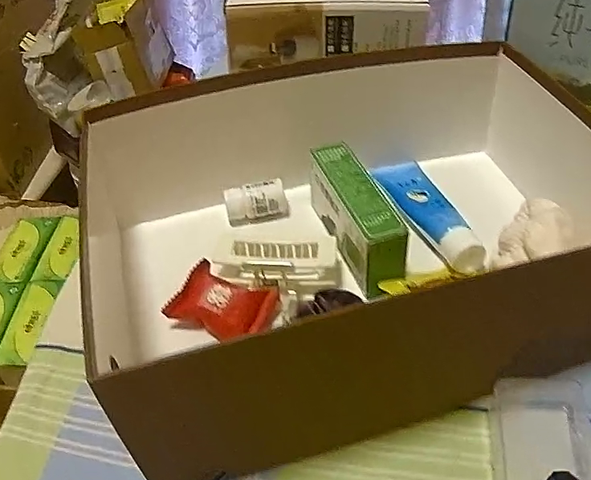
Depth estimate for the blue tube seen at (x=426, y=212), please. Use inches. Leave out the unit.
18.3
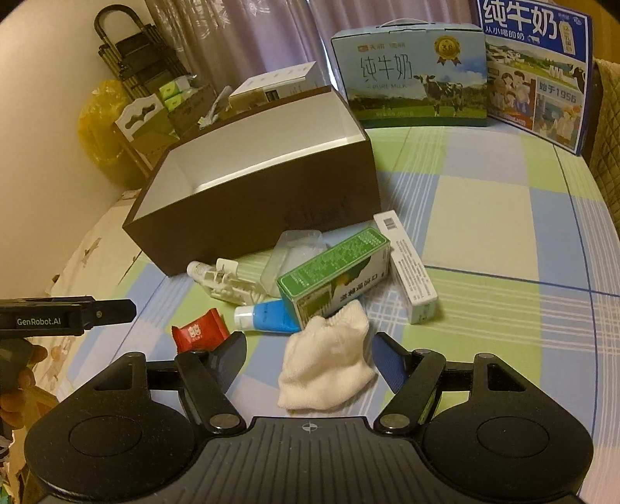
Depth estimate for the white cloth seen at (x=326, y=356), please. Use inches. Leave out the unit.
9.0
